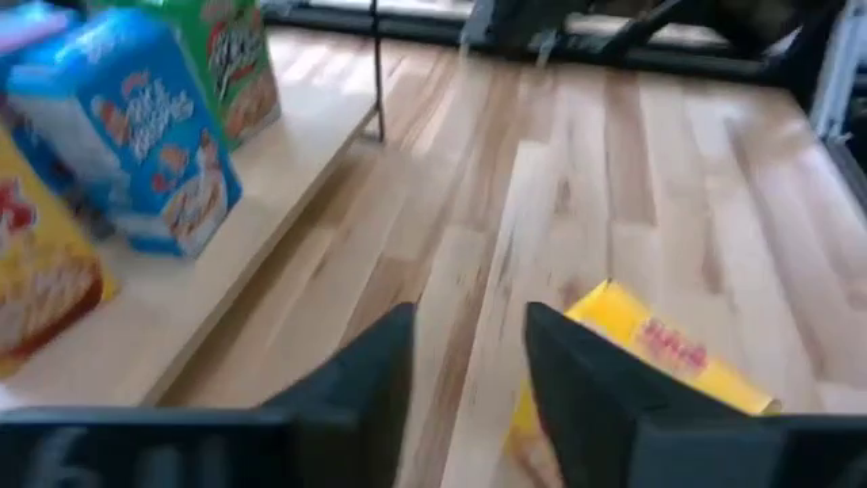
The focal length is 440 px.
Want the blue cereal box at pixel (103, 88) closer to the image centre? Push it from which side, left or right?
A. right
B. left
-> B
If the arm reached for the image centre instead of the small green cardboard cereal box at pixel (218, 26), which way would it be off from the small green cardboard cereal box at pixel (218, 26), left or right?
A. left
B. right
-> B
